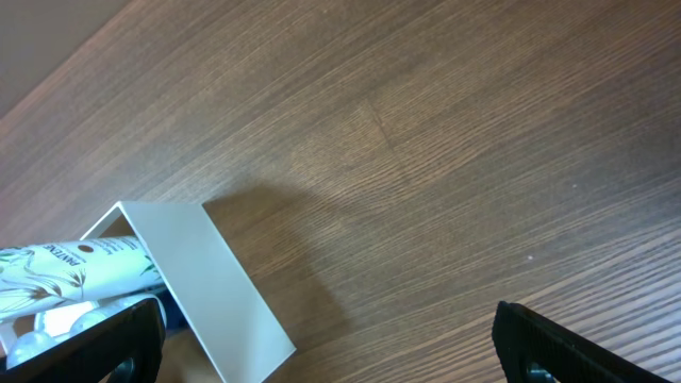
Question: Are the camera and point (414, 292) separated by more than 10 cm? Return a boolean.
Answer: True

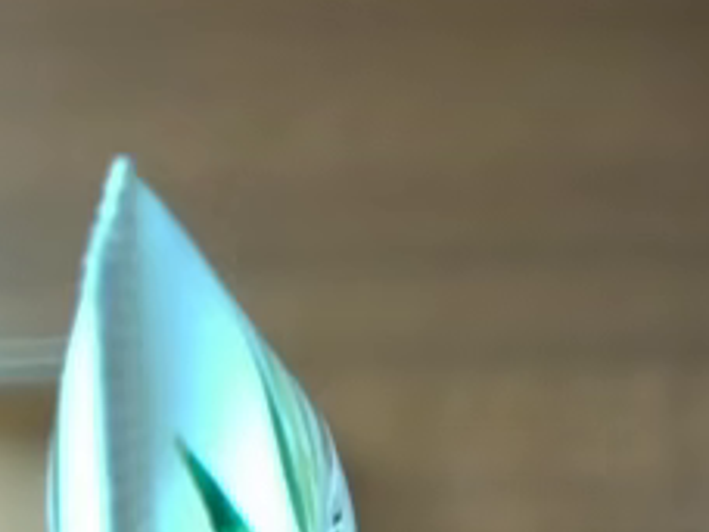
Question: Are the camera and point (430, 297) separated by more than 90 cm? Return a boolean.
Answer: False

